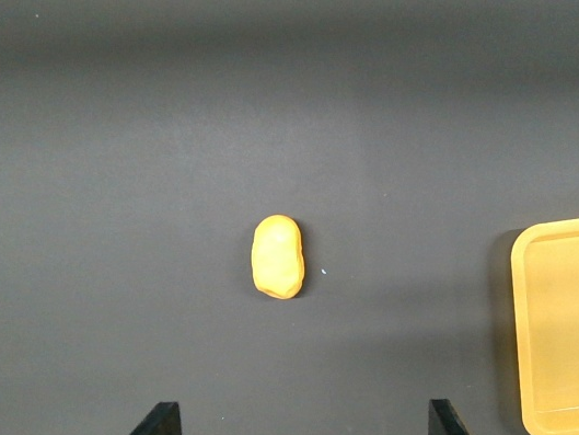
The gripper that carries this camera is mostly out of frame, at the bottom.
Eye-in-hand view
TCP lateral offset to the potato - 4.9cm left.
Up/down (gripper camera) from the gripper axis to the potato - Up.
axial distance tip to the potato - 29.0cm.
